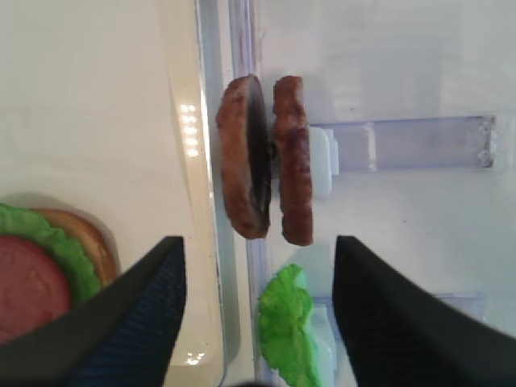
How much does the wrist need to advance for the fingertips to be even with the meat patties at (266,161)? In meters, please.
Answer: It's 0.093 m.
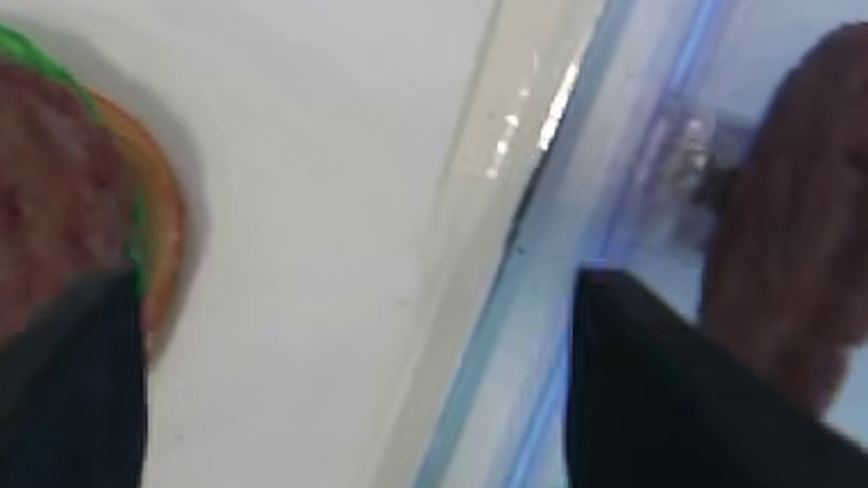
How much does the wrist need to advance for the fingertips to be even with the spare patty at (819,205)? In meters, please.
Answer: It's 0.072 m.
